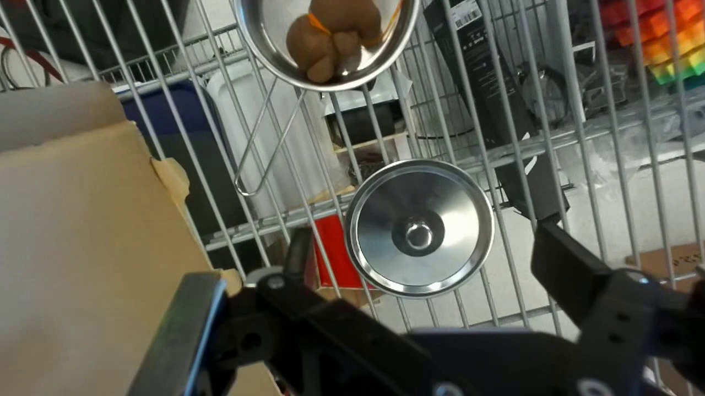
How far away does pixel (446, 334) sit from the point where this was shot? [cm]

9.7cm

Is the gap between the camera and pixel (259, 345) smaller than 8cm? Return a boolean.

false

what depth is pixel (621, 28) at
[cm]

63.5cm

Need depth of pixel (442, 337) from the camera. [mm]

96mm

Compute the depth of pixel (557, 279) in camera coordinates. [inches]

5.6in

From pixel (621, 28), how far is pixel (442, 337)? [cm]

73.5cm

